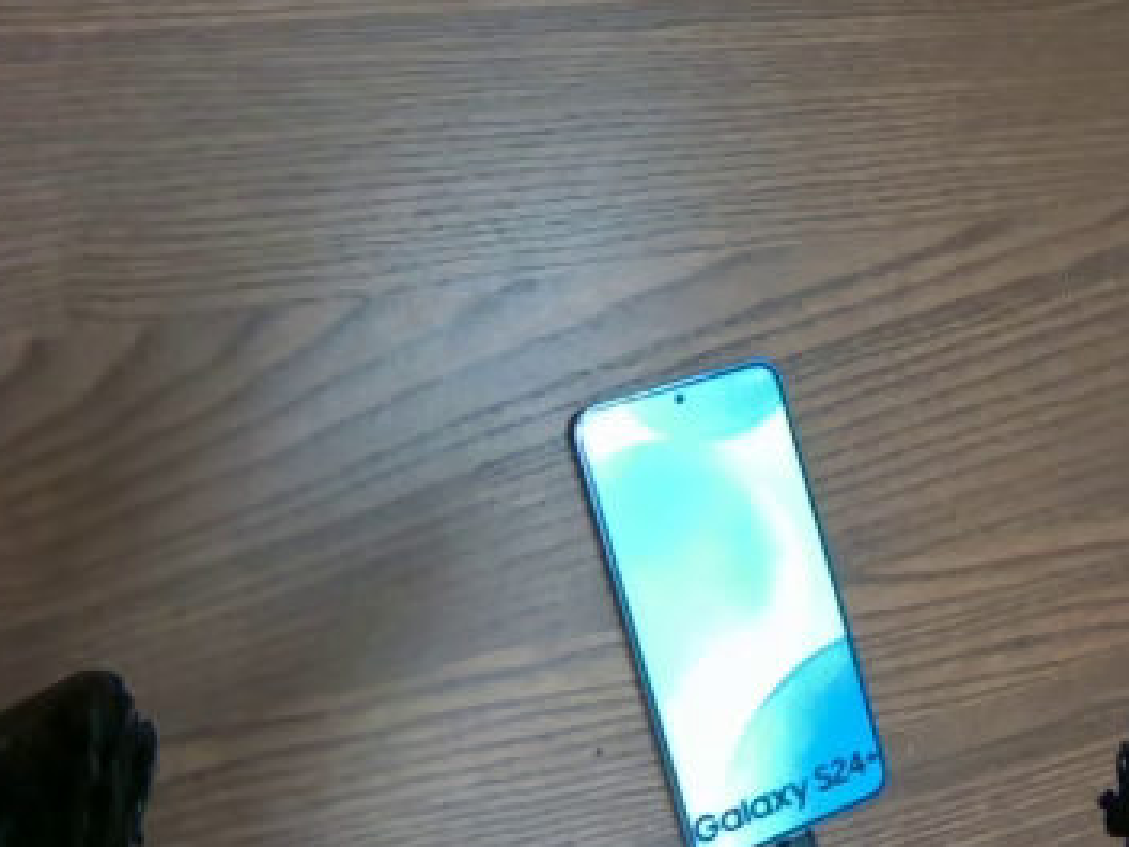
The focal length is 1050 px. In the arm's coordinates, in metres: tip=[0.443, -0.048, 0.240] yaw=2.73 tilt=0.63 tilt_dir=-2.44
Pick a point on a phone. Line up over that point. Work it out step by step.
Phone: pixel (687, 447)
Where the gripper would land: (408, 542)
Error right in the image ≈ 0.090 m
Error up in the image ≈ 0.032 m
Image right, in the arm's axes = (cos(yaw), sin(yaw)) = (cos(2.73), sin(2.73)) = (-0.916, 0.400)
Image up, in the arm's axes = (-sin(yaw), cos(yaw)) = (-0.400, -0.916)
Move = error right * image right + error up * image up = 0.090 * (-0.916, 0.400) + 0.032 * (-0.400, -0.916) = (-0.095, 0.007) m
Goal = tip + move = (0.443, -0.048) + (-0.095, 0.007) = (0.348, -0.041) m
Distance to move = sqrt((-0.095)^2 + 0.007^2) = 0.095 m
Lined up already (within 0.02 m)? 0.095 >= 0.02, so no
